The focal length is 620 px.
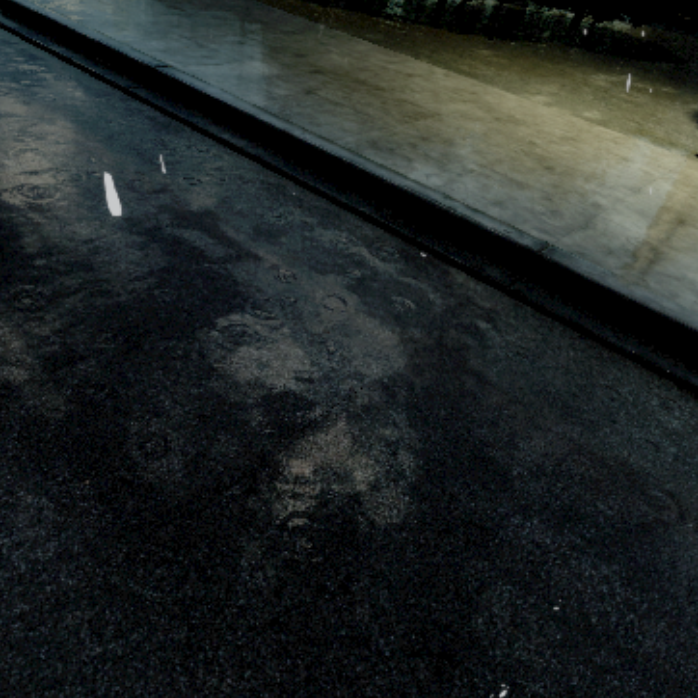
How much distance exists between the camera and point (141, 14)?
10127 millimetres

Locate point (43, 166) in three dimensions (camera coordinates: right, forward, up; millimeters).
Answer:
(-2922, 5643, 1724)

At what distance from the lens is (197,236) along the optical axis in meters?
5.27

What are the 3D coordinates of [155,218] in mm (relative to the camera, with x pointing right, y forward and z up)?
(-1732, 5340, 1136)

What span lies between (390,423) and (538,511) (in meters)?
0.98

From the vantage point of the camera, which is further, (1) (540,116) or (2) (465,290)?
(1) (540,116)

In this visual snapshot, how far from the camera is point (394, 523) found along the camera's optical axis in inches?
130

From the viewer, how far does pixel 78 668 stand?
2.25 meters

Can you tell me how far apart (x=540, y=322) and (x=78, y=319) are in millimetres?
3694

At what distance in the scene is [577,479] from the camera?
3963mm

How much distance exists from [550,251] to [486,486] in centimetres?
294

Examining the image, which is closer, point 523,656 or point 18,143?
point 523,656

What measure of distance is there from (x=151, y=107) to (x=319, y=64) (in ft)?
10.8

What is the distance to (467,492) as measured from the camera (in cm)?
362

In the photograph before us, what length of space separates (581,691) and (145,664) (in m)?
1.92

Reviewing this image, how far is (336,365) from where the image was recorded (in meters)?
4.28

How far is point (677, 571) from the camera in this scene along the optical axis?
355 cm

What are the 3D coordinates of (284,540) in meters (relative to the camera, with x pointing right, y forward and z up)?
(-0.34, 3.01, -0.97)

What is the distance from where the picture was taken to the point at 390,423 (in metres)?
3.94

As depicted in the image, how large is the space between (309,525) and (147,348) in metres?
1.65

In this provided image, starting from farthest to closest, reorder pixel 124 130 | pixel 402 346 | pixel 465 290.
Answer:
pixel 124 130, pixel 465 290, pixel 402 346

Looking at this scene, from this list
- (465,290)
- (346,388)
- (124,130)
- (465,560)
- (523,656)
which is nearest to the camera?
(523,656)
